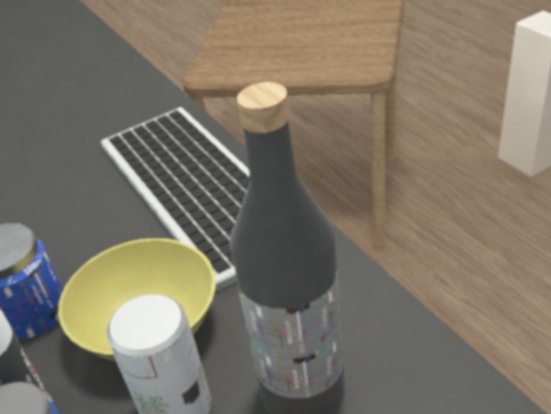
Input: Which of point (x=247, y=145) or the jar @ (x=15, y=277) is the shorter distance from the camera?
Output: point (x=247, y=145)
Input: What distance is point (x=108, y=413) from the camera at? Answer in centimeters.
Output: 61.1
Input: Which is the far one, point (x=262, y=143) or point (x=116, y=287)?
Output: point (x=116, y=287)
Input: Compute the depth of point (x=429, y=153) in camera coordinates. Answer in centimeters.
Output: 194.5
